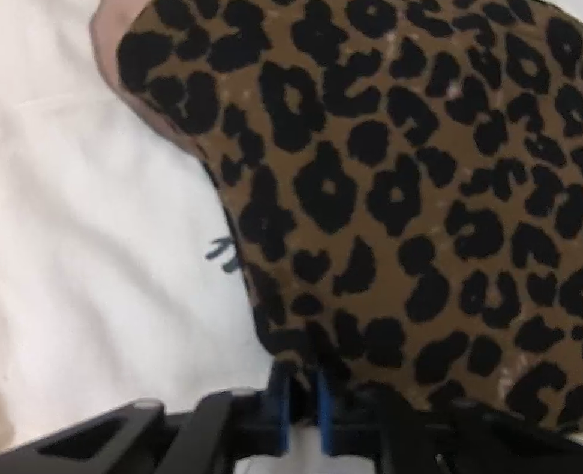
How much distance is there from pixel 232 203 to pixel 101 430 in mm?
93

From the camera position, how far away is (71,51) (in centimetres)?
18.0

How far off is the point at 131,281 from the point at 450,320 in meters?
0.118

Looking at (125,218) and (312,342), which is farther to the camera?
(125,218)

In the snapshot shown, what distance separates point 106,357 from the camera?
153 mm

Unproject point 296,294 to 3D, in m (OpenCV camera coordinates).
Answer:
(0.002, 0.019, 0.146)

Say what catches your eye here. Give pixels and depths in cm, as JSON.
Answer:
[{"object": "cream bedsheet", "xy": [21, 155], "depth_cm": 16.7}]

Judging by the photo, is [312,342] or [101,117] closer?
[312,342]

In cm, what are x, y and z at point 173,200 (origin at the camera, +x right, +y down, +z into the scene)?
(-4.7, -1.5, 17.2)

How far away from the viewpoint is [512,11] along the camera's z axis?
16.4 cm

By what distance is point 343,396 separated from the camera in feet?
0.337

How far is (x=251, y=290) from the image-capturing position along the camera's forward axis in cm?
14.8

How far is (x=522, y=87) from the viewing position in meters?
0.166

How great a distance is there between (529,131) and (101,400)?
0.205m

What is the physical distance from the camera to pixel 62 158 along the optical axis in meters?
0.169

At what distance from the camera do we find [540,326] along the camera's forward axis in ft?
0.493

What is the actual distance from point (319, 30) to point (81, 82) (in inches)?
4.22
